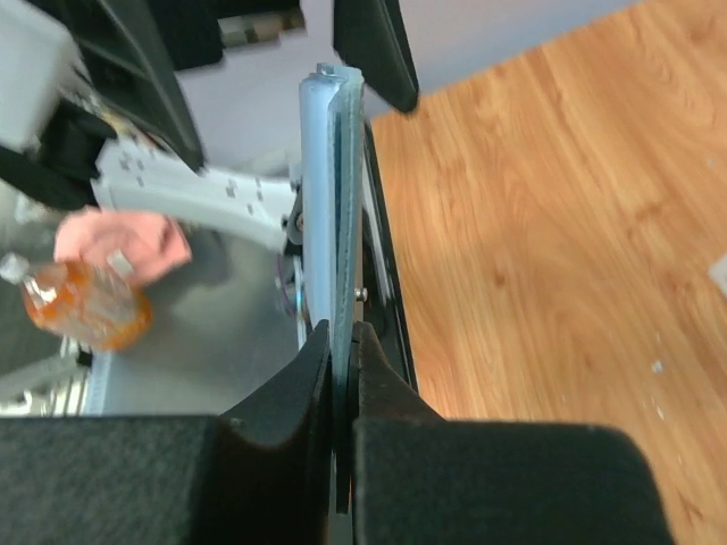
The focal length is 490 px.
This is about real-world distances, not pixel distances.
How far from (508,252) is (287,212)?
0.250m

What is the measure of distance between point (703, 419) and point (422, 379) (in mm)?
253

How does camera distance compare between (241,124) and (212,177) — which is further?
(241,124)

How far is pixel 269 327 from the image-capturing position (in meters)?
0.648

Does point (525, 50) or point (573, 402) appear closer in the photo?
point (573, 402)

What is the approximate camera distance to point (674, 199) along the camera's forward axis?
49.8 cm

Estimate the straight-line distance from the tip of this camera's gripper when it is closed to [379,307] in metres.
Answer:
0.442

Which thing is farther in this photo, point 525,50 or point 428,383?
point 525,50

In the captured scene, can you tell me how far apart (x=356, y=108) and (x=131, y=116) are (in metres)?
0.143

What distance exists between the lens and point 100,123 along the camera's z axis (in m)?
0.478

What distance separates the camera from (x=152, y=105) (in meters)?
0.187

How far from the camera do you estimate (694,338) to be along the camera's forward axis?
0.431 m

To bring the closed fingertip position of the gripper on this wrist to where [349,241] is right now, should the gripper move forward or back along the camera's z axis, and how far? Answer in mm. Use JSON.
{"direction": "back", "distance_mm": 48}

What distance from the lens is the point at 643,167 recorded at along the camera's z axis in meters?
0.529

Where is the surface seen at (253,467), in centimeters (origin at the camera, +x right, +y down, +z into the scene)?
(-1.0, 1.8, 4.6)

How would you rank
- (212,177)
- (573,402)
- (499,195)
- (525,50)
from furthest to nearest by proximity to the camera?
(525,50), (499,195), (212,177), (573,402)

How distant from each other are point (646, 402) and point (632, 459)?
18.34 inches

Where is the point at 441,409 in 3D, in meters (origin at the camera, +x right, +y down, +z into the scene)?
(0.080, 0.140, 0.501)

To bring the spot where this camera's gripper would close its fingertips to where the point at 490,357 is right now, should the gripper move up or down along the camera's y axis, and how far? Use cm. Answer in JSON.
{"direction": "down", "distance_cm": 6.9}

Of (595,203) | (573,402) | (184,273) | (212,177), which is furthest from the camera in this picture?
(184,273)

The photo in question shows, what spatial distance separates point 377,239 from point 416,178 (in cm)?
10.1

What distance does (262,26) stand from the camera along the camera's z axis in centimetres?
23.8

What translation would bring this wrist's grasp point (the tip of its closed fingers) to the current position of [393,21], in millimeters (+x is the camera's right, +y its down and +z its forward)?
(17, -123, 52)

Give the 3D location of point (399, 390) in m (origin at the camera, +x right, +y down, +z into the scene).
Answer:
(0.007, 0.022, 0.092)

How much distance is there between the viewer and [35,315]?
646mm

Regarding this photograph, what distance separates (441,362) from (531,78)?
413mm

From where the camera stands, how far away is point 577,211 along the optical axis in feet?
1.770
